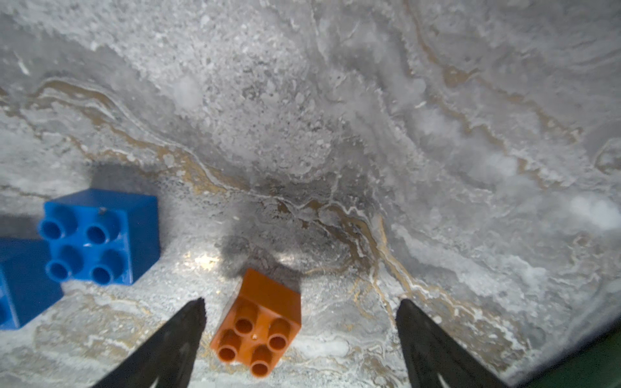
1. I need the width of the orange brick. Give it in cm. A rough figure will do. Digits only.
3
